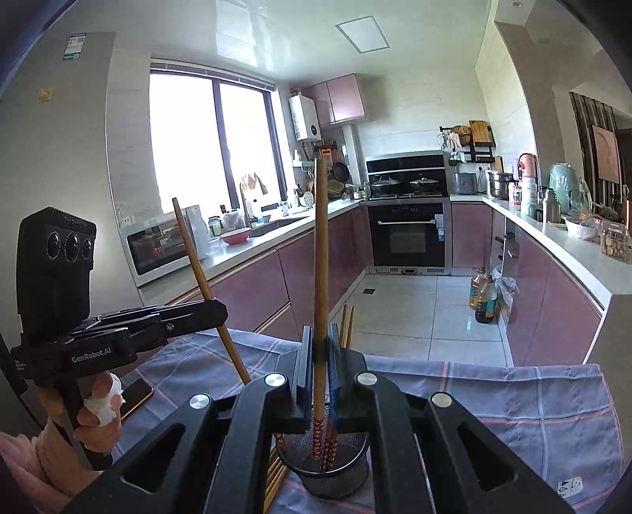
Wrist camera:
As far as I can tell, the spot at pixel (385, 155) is 2.44 metres from the camera.
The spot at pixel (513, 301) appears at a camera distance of 1.06 metres.
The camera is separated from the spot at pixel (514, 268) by 1.20 metres.
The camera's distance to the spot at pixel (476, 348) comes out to 1.23 metres.
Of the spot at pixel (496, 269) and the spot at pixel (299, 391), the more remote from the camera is the spot at pixel (496, 269).
